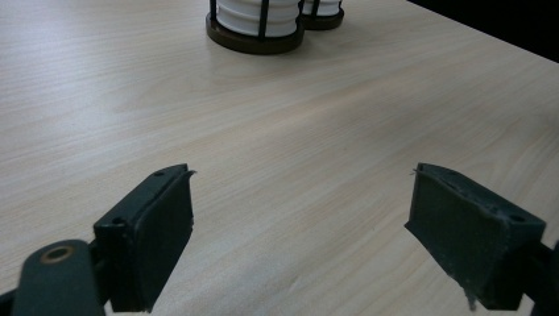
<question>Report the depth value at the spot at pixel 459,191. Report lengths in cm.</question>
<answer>Around 7.6 centimeters.</answer>
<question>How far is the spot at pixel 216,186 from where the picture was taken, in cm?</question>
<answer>Roughly 16.5 centimeters from the viewpoint.</answer>
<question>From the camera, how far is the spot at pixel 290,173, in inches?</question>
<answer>It's roughly 7.1 inches from the lens.</answer>
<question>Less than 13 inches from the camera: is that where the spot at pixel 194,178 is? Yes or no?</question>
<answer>yes</answer>
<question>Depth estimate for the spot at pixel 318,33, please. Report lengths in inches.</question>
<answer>Somewhere near 13.5 inches.</answer>
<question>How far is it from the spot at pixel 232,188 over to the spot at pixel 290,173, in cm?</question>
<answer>About 3.8 centimeters apart.</answer>
